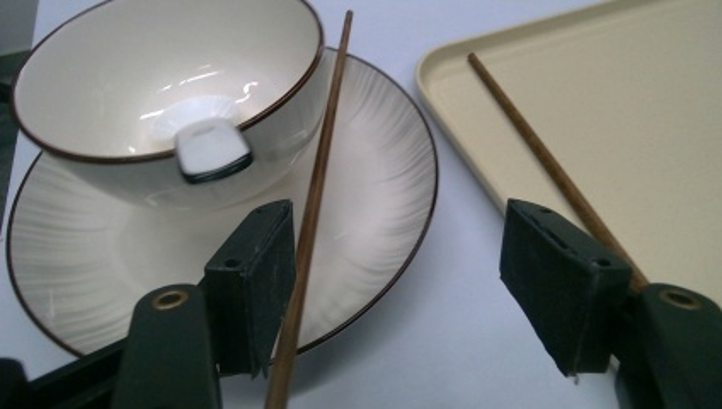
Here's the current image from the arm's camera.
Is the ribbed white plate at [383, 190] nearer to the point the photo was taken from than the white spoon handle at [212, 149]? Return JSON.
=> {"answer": false}
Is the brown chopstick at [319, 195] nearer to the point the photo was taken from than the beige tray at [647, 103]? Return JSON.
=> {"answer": true}
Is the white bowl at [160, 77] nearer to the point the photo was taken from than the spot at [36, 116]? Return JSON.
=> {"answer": false}
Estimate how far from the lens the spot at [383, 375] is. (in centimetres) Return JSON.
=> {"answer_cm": 14}
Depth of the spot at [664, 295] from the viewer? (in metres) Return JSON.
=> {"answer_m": 0.06}
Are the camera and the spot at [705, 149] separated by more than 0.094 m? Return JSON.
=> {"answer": true}
